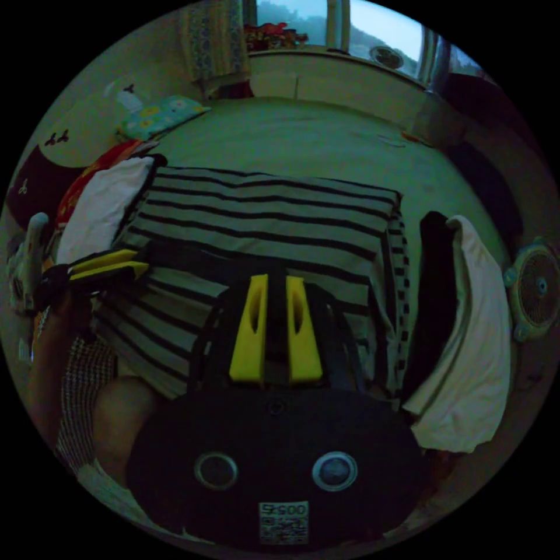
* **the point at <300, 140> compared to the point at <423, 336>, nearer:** The point at <423, 336>
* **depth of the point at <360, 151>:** 39 cm
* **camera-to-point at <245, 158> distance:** 34 cm
